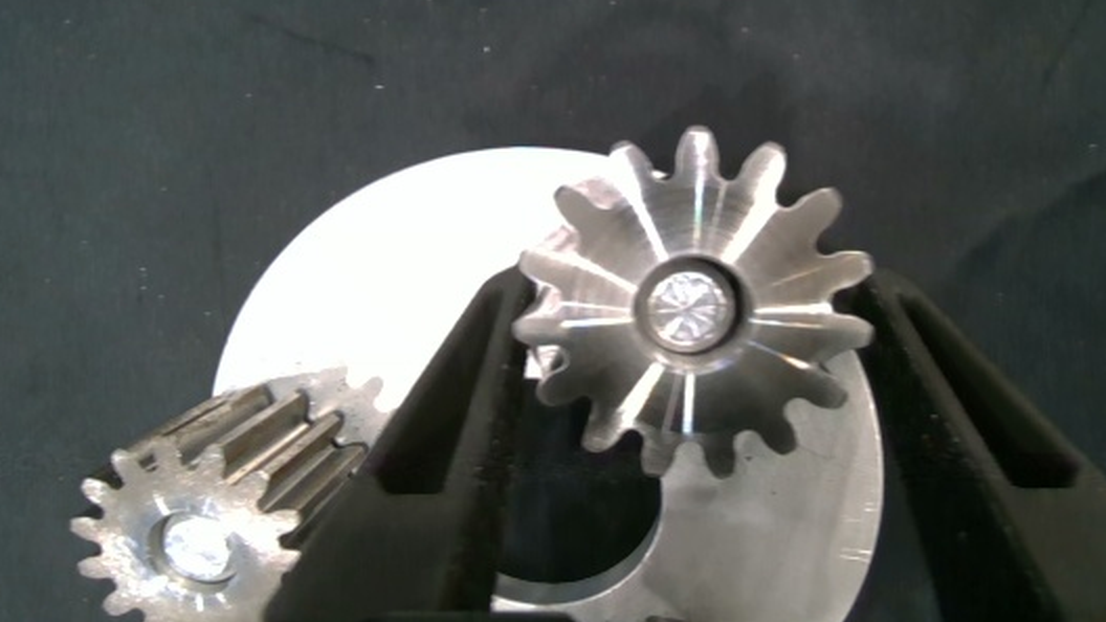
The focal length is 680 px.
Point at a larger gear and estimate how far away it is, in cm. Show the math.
Location: (686, 325)
Edge pixels: (693, 128), (693, 438)
Apparent span = 438 - 128 = 310 px
Physical span ~ 4.3 cm
Distance = focal length * physical span / apparent span = 680 * 4.3 / 310 = 9.4 cm
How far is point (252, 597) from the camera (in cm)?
11.2
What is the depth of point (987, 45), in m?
0.121
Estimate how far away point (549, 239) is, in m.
0.098
